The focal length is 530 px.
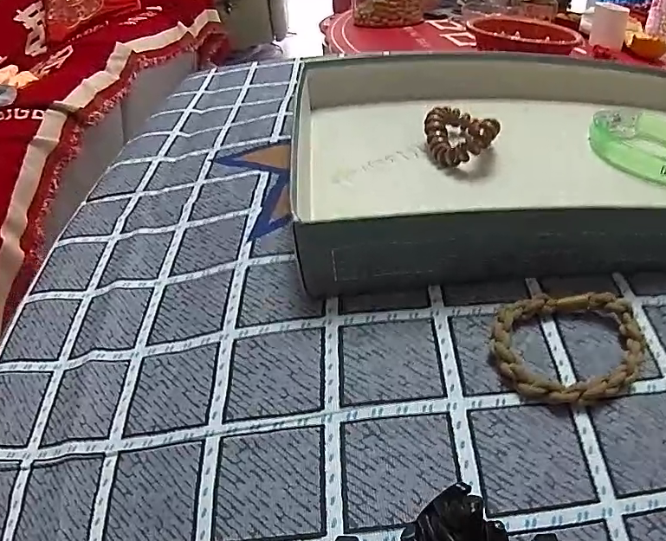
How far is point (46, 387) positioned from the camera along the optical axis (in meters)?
0.194

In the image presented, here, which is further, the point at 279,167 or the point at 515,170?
the point at 279,167

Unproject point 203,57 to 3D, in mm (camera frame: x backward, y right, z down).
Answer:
(-2111, -574, -920)

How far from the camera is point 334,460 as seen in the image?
0.150m

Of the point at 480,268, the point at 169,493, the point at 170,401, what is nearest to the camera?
the point at 169,493

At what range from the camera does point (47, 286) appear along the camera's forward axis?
244 millimetres

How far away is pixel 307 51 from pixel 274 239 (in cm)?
257.6

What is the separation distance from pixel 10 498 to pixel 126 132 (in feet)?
4.616

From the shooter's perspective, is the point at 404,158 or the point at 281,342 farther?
the point at 404,158

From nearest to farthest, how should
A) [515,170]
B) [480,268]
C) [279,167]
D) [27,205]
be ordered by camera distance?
[480,268] → [515,170] → [279,167] → [27,205]

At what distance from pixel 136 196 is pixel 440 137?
0.569 ft

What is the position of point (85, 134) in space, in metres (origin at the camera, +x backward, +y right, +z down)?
(-1.063, -0.544, -0.322)

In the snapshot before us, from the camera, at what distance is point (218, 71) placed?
0.474 meters

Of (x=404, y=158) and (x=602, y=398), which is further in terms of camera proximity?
(x=404, y=158)

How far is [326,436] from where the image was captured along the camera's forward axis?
15.7 centimetres

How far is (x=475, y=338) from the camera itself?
18.1 cm

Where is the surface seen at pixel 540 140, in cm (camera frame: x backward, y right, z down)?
(-29.8, 11.8, -8.3)

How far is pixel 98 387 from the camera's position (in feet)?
0.615

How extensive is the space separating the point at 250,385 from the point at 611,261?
14.9 centimetres

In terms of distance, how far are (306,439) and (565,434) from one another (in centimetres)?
8.0

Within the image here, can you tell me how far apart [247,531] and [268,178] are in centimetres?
19.8

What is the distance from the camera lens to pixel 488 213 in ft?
0.598

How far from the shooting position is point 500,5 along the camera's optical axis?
107.4cm
